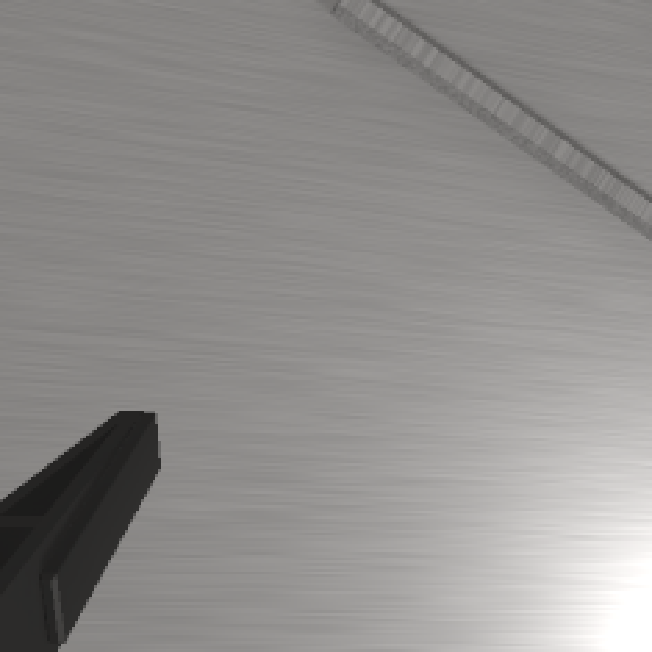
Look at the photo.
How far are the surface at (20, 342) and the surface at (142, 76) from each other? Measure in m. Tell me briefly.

Best guess: 0.046 m.

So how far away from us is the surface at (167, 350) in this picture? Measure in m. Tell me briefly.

Roughly 0.161 m.

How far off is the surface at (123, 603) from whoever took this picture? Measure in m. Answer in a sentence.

It's 0.168 m away.

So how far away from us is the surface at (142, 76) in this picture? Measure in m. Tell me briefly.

Looks like 0.153 m.

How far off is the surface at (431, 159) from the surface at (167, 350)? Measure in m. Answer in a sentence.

It comes to 0.054 m.

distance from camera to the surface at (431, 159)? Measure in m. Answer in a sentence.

It's about 0.161 m away.

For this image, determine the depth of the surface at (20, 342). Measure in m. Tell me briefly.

0.158 m, roughly.

